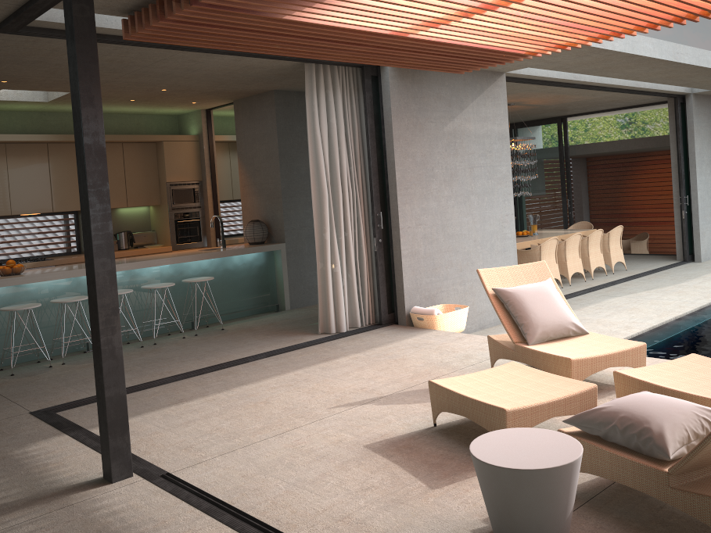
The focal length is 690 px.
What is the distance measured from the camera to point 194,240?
35.0ft

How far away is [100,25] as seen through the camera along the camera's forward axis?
17.6ft

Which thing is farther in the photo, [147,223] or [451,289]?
[147,223]

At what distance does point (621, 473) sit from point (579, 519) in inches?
11.1

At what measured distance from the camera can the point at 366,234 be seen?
25.8ft

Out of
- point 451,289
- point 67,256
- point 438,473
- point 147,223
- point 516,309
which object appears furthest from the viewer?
point 147,223

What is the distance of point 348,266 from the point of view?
303 inches

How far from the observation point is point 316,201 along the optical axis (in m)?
7.47

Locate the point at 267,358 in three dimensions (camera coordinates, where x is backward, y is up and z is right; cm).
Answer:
(-675, -88, -85)

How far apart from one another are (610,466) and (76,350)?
20.2ft

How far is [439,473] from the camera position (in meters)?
3.78

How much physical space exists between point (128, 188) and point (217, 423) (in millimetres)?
6180

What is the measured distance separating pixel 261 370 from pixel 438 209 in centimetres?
302

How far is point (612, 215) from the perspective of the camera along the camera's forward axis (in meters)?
19.2

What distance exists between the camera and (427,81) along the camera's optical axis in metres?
7.91

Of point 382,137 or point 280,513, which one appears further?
point 382,137

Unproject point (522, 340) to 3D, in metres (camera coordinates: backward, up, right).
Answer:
(-5.37, -0.57, 1.29)

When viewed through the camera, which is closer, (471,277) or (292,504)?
(292,504)

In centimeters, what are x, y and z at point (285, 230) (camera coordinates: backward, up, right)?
(-928, 49, -94)

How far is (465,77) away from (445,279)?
251 centimetres

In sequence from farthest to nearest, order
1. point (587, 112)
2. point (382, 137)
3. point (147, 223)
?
point (587, 112) > point (147, 223) > point (382, 137)

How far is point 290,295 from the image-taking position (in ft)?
30.8

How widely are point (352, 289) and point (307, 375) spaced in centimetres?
188
